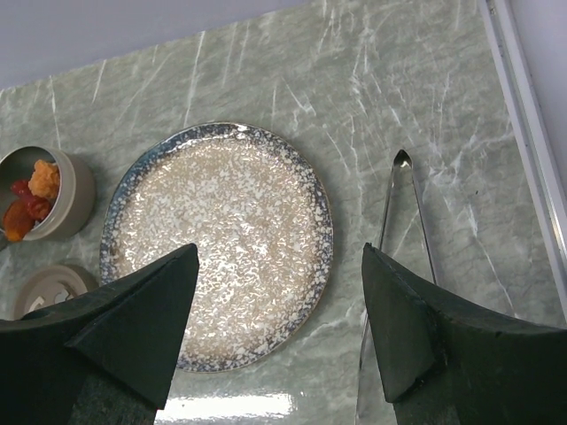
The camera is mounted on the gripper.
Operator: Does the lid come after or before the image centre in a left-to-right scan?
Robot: before
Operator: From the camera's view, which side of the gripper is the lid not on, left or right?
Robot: right
